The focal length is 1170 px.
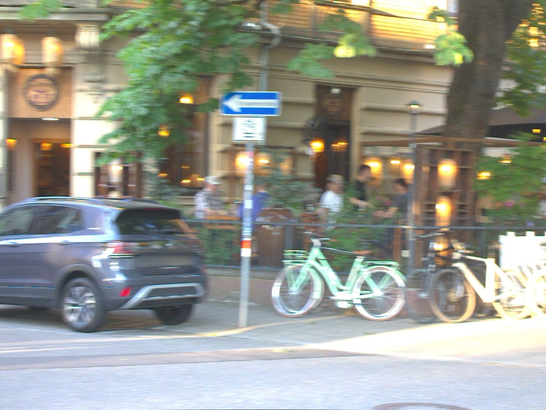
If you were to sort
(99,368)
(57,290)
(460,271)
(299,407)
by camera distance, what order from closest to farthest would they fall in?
(299,407), (99,368), (57,290), (460,271)

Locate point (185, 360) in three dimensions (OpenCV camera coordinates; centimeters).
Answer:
(-85, 150, 1132)

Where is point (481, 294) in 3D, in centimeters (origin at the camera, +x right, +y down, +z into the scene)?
(268, 114, 1509)

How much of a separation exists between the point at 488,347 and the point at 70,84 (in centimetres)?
1019

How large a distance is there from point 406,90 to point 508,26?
22.7ft

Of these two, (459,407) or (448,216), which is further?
(448,216)

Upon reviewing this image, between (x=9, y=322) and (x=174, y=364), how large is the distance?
4416 millimetres

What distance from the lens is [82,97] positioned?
20.6 metres

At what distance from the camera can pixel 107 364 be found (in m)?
10.8

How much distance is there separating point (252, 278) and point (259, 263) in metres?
0.71

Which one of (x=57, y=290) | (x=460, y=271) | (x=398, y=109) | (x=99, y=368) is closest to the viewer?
(x=99, y=368)

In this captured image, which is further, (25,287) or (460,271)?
(460,271)

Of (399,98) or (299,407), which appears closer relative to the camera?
(299,407)

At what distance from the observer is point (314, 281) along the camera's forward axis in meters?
15.6

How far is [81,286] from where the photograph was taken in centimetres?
1371

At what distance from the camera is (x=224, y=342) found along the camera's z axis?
1310 centimetres

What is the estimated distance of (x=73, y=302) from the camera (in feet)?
45.3

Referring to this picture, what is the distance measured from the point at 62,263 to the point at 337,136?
11204 millimetres

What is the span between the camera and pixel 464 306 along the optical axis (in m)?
15.4

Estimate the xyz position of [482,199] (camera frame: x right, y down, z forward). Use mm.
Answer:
(3332, -94, 18656)

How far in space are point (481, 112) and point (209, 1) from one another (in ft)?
17.0

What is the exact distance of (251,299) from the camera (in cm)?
1681

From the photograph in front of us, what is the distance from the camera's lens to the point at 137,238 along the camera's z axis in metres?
13.6
